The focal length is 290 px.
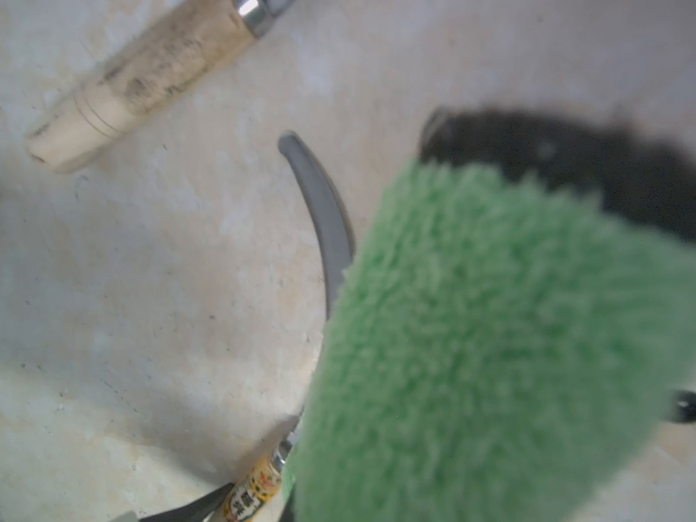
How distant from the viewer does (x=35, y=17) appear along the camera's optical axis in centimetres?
15.5

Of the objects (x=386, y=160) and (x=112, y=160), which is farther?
(x=112, y=160)

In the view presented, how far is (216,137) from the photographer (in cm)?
14.5

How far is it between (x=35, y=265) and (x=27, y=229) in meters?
0.03

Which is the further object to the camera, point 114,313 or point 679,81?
point 114,313

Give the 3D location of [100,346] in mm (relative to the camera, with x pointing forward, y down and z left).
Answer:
(212, 59, 181)

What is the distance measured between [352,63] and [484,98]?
53mm

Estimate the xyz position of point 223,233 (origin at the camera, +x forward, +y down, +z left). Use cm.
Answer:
(15.8, -1.3, 6.7)

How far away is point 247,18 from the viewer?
12.1 cm

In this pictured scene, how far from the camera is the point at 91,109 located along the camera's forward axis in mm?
137

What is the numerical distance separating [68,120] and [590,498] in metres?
0.29

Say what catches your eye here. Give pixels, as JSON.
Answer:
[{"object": "green rag", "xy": [500, 339]}]

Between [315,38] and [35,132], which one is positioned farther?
[35,132]

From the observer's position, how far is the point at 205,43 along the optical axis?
120mm

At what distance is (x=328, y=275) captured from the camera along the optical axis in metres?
0.15

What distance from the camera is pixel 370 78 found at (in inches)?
4.71

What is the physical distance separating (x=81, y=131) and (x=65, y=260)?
0.10 meters

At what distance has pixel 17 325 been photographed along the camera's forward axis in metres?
0.23
